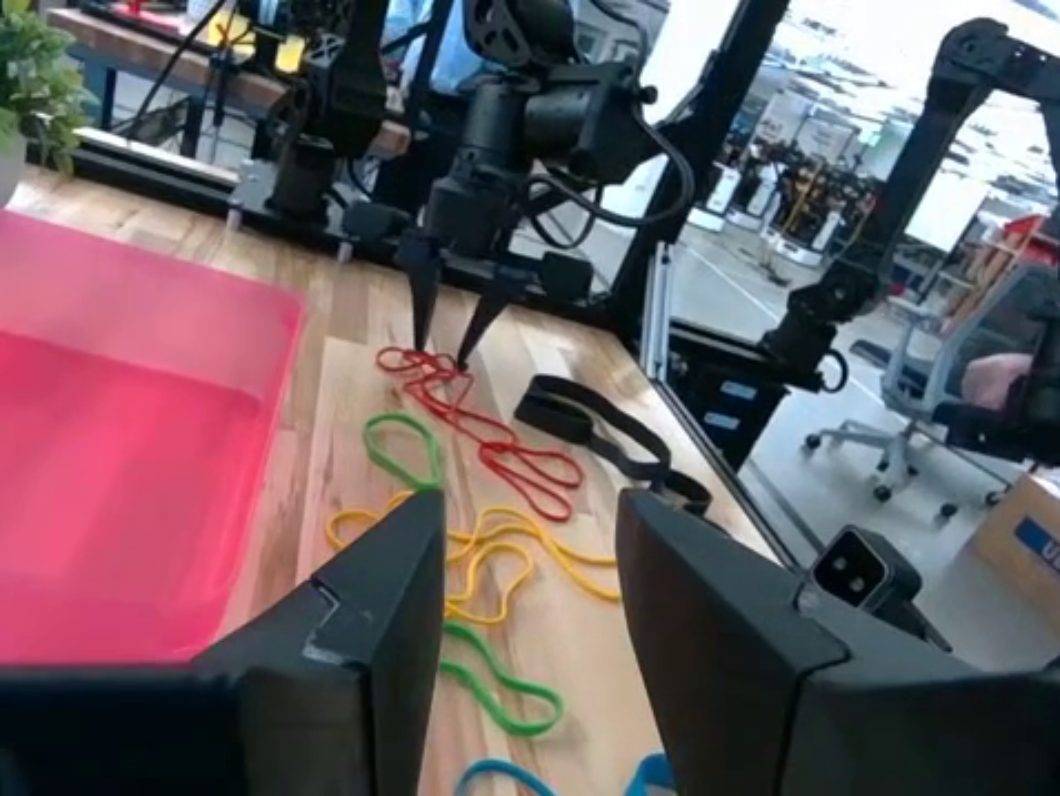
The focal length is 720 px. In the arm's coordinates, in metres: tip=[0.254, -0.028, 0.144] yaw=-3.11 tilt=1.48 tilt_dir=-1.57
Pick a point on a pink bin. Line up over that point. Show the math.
Pink bin: pixel (27, 372)
Going straight down, the gripper lands: below the image
Gap right in the image ≈ -0.211 m
Gap up in the image ≈ 0.259 m
Image right, in the arm's axes = (cos(yaw), sin(yaw)) = (cos(-3.11), sin(-3.11)) = (-1.000, -0.032)
Image up, in the arm's axes = (-sin(yaw), cos(yaw)) = (0.032, -1.000)
Move = gap right × image right + gap up × image up = -0.211 × (-1.000, -0.032) + 0.259 × (0.032, -1.000) = (0.219, -0.252) m
Target = tip + move = (0.254, -0.028) + (0.219, -0.252) = (0.473, -0.280) m
Distance to move = √(0.219² + (-0.252)²) = 0.334 m
Lined up to begin with (within 0.02 m)? 0.334 ≥ 0.02, so no
